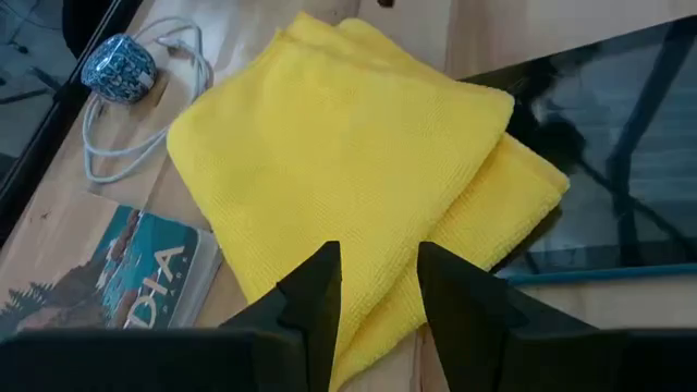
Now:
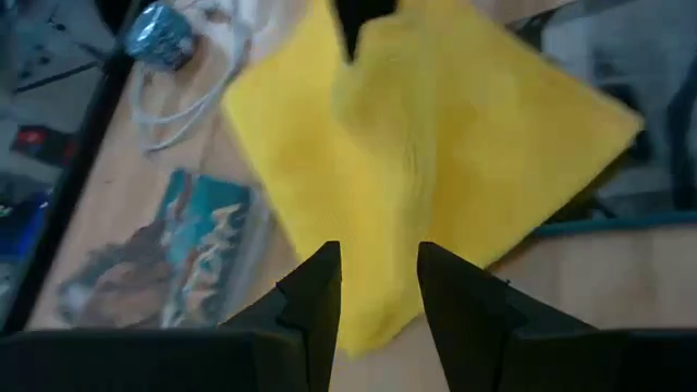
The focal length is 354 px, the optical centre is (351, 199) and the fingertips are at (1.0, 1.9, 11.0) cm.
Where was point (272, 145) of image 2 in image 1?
[220, 179]
